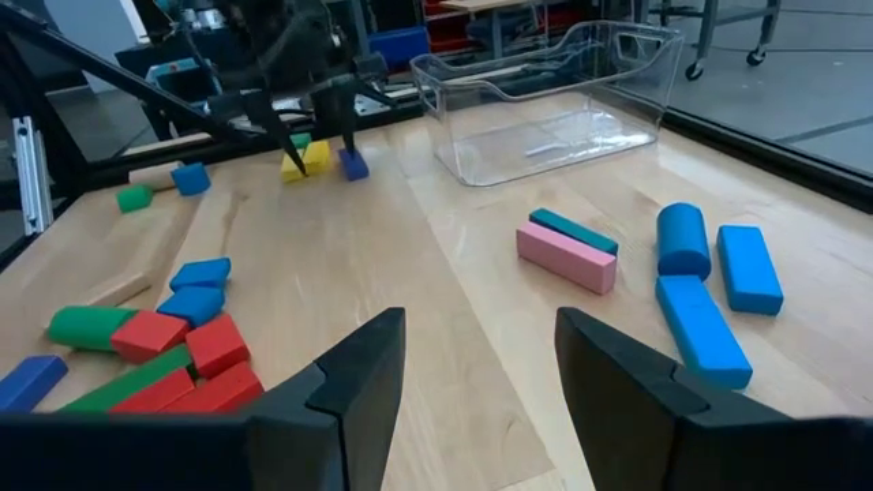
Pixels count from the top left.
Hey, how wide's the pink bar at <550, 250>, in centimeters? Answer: About 2.5 centimeters.
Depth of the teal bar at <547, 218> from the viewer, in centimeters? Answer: Around 33.0 centimeters.
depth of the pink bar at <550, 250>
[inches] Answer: About 12.2 inches from the camera.
